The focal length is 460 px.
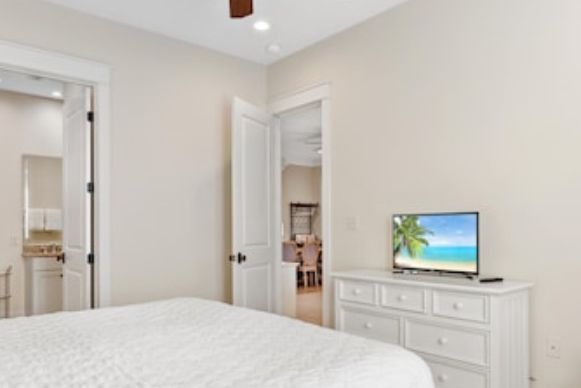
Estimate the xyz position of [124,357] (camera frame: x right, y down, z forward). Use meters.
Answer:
(-0.57, 0.57, 1.57)

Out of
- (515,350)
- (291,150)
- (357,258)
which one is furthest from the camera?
(291,150)

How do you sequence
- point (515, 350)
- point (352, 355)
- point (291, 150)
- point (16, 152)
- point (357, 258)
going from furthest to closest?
point (291, 150) > point (16, 152) > point (357, 258) > point (515, 350) > point (352, 355)

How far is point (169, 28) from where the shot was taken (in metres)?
4.10

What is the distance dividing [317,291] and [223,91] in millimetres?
4773

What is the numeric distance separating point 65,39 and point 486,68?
10.1 feet

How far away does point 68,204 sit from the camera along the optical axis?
4.11 metres

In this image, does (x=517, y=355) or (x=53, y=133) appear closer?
(x=517, y=355)

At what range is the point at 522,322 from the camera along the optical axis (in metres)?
2.66

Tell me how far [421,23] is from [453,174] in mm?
1173

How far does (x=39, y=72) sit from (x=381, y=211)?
2.79 m

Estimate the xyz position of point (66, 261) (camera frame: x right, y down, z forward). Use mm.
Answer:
(-1982, 627, 4146)

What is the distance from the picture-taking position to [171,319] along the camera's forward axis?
2.20 meters

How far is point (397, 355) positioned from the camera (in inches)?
59.7

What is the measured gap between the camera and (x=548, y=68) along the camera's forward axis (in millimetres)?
2787

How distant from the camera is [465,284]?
2607 millimetres

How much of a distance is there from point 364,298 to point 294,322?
4.17 feet

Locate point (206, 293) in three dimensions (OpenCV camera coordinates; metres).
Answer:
(-0.78, 0.94, 4.26)

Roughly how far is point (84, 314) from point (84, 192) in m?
1.76

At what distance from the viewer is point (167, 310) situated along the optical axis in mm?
2397

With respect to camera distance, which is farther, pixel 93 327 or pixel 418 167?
pixel 418 167

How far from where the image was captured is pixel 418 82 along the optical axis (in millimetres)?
3517

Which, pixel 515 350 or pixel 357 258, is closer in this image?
pixel 515 350
